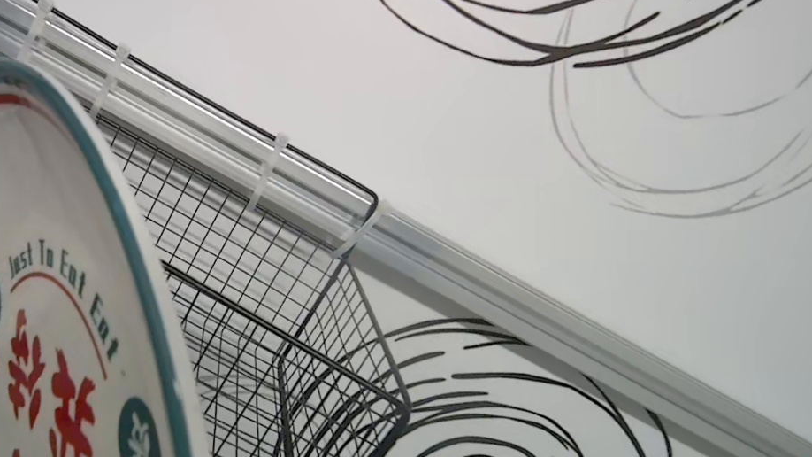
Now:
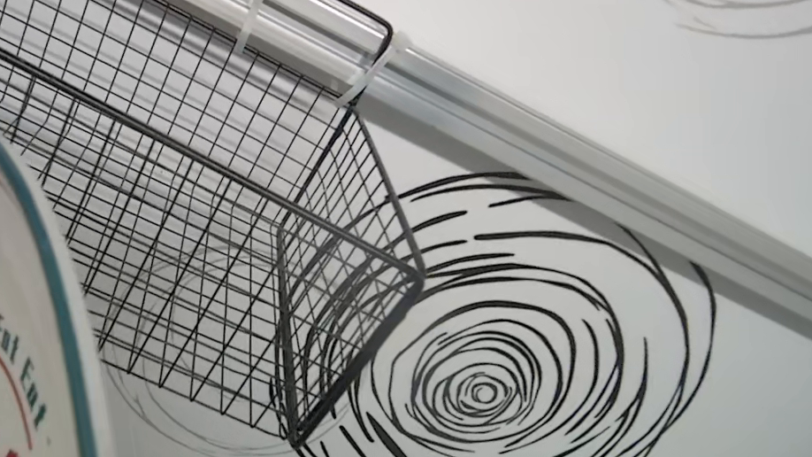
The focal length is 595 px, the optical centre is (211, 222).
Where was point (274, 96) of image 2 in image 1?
[279, 247]
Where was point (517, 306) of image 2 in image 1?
[493, 443]
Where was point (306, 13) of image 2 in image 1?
[307, 181]
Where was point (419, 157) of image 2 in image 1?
[402, 303]
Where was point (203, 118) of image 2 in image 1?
[217, 261]
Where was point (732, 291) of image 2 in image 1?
[684, 436]
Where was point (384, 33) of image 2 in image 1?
[371, 200]
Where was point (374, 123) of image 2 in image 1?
[363, 273]
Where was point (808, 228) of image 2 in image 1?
[741, 380]
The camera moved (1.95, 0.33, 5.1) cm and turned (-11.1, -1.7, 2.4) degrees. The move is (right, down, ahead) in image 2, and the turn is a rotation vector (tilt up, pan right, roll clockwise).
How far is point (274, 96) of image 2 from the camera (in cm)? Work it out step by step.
Same point in image 1: (279, 247)
Lens distortion: small, but non-square pixels can throw off triangulation
Depth ≈ 33.0 cm
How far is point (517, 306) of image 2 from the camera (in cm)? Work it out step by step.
Same point in image 1: (493, 443)
Lens distortion: small, but non-square pixels can throw off triangulation
Depth ≈ 42.2 cm
